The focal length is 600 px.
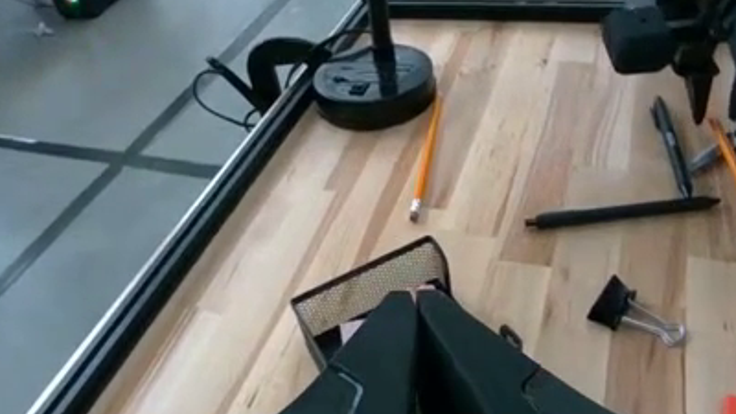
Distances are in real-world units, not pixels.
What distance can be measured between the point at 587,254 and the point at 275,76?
0.411 metres

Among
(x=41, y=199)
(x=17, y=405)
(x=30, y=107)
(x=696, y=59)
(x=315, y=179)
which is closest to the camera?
(x=696, y=59)

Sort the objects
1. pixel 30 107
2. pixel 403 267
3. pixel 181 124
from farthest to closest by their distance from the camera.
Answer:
pixel 30 107, pixel 181 124, pixel 403 267

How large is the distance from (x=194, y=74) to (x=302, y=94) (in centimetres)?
220.3

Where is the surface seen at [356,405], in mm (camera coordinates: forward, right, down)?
(64, -1, 22)

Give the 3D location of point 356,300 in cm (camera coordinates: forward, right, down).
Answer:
(41.0, -0.8, 6.5)

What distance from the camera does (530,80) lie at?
2.035 ft

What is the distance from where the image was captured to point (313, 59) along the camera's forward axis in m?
0.670

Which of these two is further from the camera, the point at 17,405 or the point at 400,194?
the point at 17,405

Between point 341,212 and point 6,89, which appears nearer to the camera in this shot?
point 341,212

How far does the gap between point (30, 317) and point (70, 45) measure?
1924 mm

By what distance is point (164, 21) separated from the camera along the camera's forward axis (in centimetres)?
315.9

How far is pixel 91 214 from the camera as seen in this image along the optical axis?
6.673ft

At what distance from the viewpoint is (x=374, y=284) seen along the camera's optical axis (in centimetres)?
40.7

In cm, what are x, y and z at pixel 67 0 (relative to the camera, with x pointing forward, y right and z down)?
(330.1, -166.5, -114.0)

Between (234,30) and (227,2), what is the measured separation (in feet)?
1.177

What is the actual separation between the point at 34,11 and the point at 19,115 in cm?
124.5

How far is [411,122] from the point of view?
1.960 ft

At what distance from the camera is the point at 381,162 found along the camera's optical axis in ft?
1.828

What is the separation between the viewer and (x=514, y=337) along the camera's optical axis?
15.56 inches

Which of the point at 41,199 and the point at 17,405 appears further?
the point at 41,199

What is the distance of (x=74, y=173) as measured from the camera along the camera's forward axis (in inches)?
88.13

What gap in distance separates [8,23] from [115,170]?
196.8 centimetres
